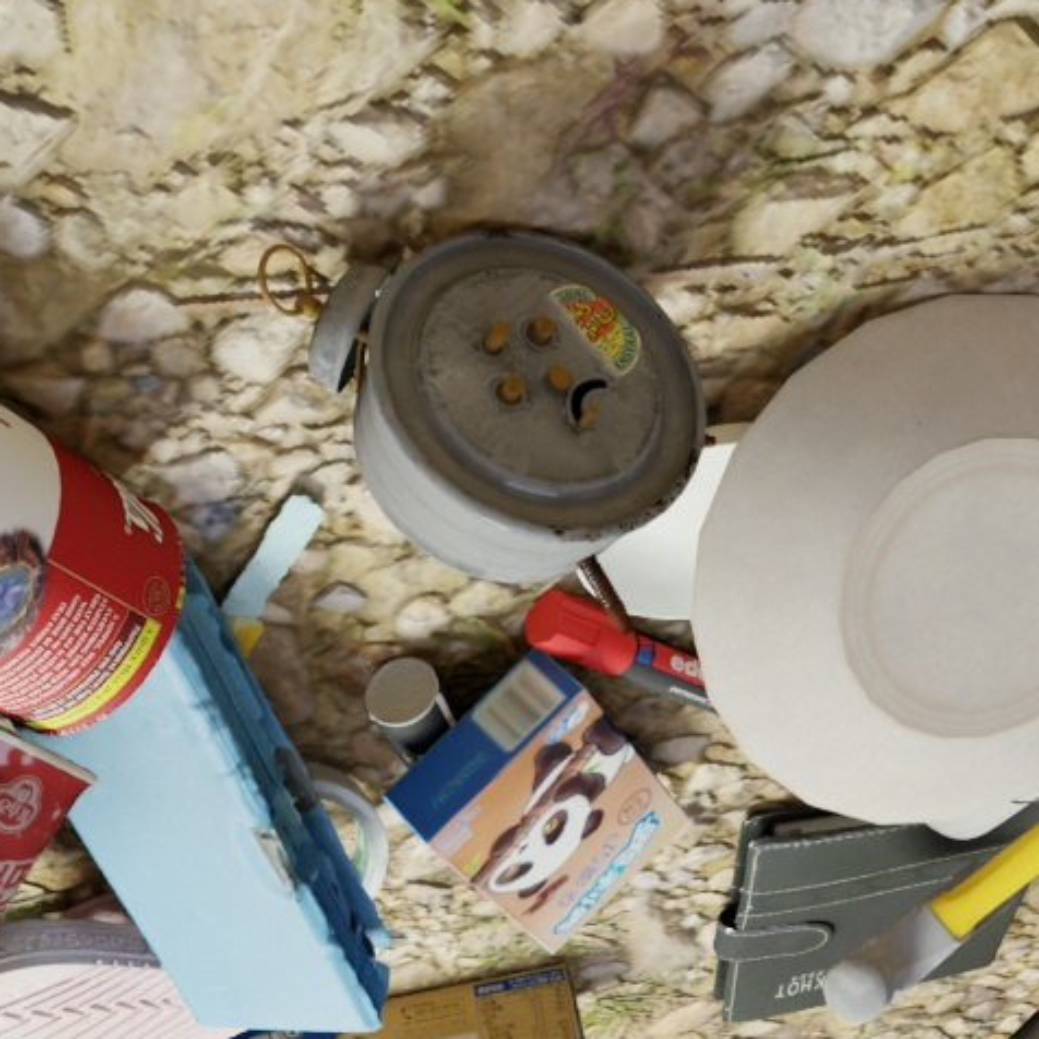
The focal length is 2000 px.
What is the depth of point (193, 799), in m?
0.745
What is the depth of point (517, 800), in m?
0.814
